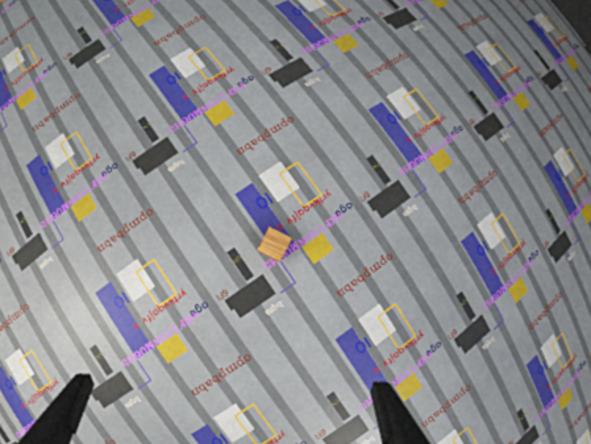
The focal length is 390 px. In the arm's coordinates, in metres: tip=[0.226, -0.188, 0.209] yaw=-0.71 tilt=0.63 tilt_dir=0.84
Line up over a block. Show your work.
Block: pixel (274, 244)
Spot straight below the gripper: (243, 327)
Offset right in the picture ≈ 0.026 m
Offset up in the picture ≈ 0.074 m
Picture right, in the arm's axes = (cos(yaw), sin(yaw)) = (cos(-0.71), sin(-0.71)) = (0.758, -0.652)
Picture up, in the arm's axes = (-sin(yaw), cos(yaw)) = (0.652, 0.758)
Move = offset right × picture right + offset up × picture up = 0.026 × (0.758, -0.652) + 0.074 × (0.652, 0.758) = (0.068, 0.039) m
New position = tip + move = (0.226, -0.188) + (0.068, 0.039) = (0.294, -0.149) m
Distance to move = √(0.068² + 0.039²) = 0.078 m
Lined up already (within 0.02 m)? 0.078 ≥ 0.02, so no
